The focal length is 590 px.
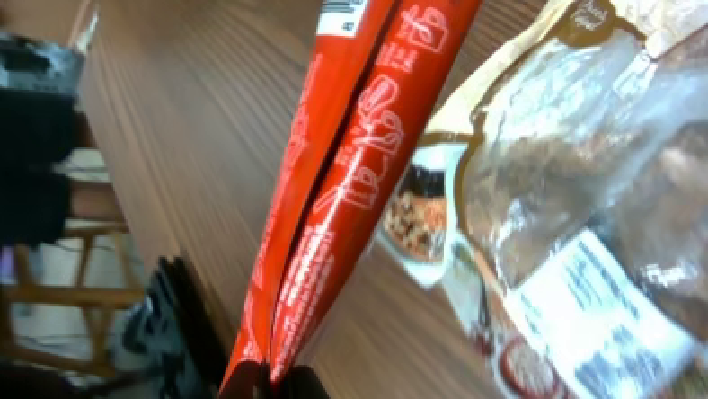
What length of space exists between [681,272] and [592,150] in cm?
4.7

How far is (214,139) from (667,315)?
13.23 inches

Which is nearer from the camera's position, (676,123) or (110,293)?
(676,123)

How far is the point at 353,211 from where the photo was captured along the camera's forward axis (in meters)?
0.085

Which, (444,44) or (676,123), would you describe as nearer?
(444,44)

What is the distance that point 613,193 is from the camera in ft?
0.618

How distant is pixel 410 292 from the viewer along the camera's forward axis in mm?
280

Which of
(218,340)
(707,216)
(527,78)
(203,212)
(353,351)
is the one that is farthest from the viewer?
(203,212)

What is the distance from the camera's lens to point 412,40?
8.3 cm

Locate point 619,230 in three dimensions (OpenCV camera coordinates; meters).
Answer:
(0.078, 0.009, 0.183)

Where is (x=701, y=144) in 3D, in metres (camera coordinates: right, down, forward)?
(0.095, -0.015, 0.172)

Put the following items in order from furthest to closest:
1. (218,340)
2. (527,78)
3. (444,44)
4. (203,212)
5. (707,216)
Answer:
(203,212) > (218,340) > (527,78) > (707,216) > (444,44)

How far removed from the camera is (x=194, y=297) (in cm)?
43.1

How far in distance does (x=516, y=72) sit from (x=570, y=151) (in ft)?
0.129

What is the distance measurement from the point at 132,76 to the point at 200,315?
0.982 ft

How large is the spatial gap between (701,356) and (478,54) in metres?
0.144

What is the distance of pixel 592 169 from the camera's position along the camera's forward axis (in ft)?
0.645

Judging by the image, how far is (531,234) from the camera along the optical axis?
0.201 m

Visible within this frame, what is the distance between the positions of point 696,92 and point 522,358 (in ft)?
0.319

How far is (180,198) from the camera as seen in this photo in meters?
0.473

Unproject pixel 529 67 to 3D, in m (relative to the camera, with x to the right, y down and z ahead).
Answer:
(0.064, -0.049, 0.223)

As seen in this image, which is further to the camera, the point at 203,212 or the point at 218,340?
the point at 203,212

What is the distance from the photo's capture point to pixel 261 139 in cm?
38.8
